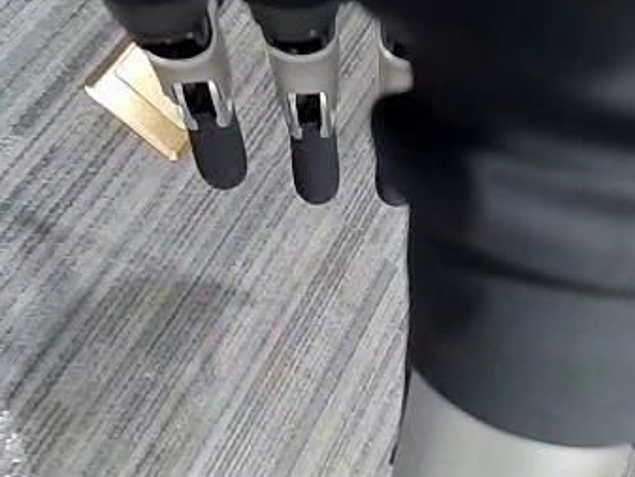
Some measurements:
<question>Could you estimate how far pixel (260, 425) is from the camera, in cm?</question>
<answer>Somewhere near 61.6 centimeters.</answer>
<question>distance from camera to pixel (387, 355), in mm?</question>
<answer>Pixel (387, 355) sits about 700 millimeters away.</answer>
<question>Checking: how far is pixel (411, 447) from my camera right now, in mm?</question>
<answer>Close to 83 millimeters.</answer>
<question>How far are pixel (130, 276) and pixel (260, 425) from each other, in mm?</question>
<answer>I'd say 208 millimeters.</answer>
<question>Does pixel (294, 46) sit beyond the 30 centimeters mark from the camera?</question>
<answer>nope</answer>
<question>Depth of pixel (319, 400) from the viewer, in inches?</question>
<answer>Roughly 25.5 inches from the viewpoint.</answer>
